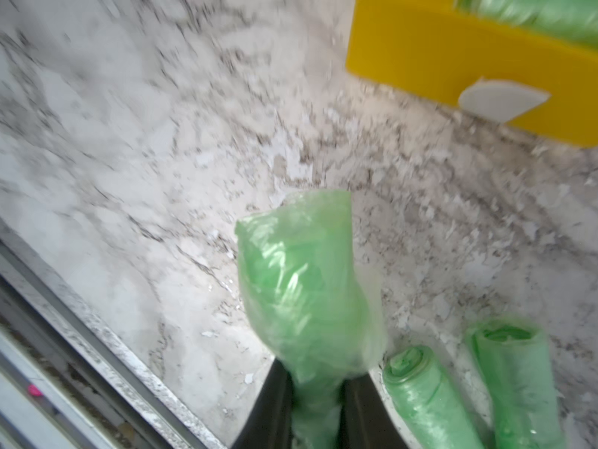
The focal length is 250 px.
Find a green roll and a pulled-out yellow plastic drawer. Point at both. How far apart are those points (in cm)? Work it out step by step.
Green roll: at (418, 382), depth ≈ 15.4 cm
Pulled-out yellow plastic drawer: at (425, 49), depth ≈ 13.6 cm
Difference across the image ≈ 17.9 cm
Depth difference = 15.4 - 13.6 = 1.8 cm
Straight-line distance = sqrt(difference across the image^2 + depth difference^2) = sqrt(17.9^2 + 1.8^2) = 18.0 cm
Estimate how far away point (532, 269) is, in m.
0.183
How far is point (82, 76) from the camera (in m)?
0.184
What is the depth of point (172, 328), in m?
0.185
